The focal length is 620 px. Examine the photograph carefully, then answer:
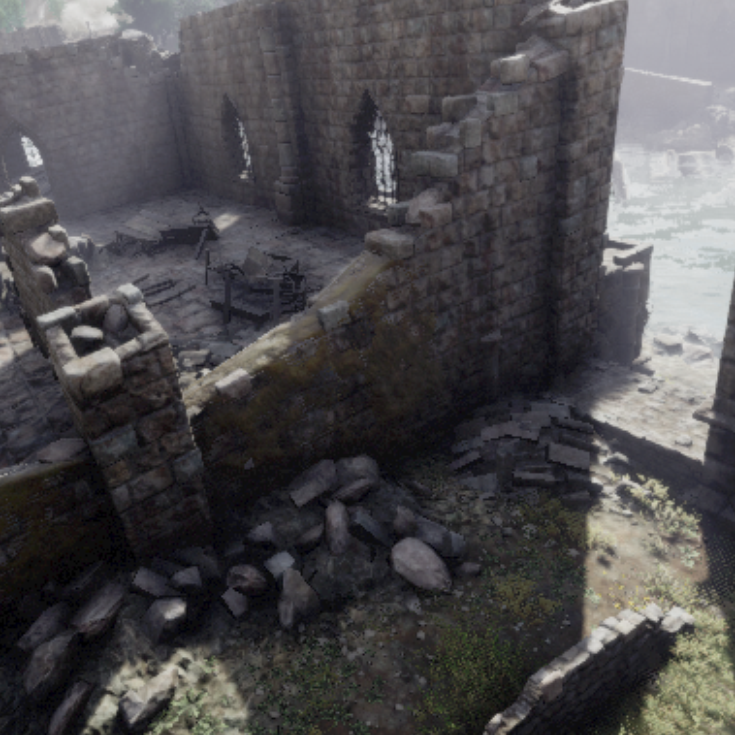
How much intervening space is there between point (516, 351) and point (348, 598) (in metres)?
6.77

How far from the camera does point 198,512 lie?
9.45 m

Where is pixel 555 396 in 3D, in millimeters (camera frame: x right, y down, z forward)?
(3865, 565, 13780)

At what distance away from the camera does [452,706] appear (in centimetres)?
774

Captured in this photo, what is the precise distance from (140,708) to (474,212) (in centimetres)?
927

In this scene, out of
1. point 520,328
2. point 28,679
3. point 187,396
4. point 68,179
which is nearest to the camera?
point 28,679

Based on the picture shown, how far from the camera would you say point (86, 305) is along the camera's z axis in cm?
836

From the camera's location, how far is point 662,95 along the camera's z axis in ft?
131

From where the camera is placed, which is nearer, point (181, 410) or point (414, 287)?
point (181, 410)

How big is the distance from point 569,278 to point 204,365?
7.69 m

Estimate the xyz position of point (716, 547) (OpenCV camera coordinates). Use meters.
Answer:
(5.43, 2.81, 10.81)

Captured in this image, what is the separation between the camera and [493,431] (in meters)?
12.7

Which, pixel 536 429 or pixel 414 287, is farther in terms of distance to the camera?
pixel 536 429

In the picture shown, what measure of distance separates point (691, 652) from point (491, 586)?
250cm

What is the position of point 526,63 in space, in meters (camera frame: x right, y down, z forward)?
(2.65, -5.23, 10.78)

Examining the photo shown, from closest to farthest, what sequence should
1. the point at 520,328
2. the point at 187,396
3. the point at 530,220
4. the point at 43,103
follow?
the point at 187,396 < the point at 530,220 < the point at 520,328 < the point at 43,103

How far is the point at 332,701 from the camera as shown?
7874mm

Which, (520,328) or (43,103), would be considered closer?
(520,328)

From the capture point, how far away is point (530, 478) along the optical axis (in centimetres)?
1164

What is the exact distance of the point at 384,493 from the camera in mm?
11054

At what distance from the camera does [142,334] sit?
7.98 meters

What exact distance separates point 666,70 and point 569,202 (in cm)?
4277

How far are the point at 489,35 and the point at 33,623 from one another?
13.1 m
